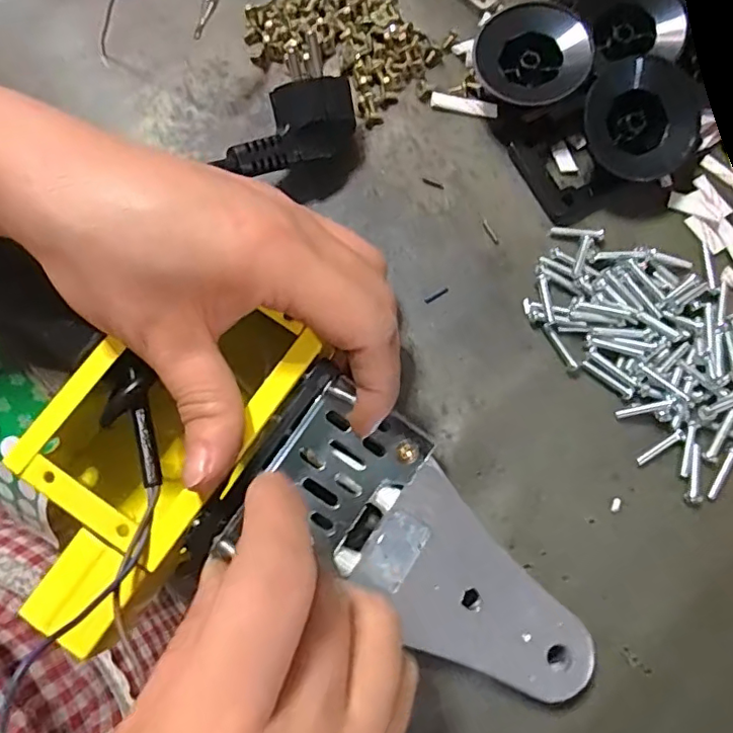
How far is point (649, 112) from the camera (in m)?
0.229
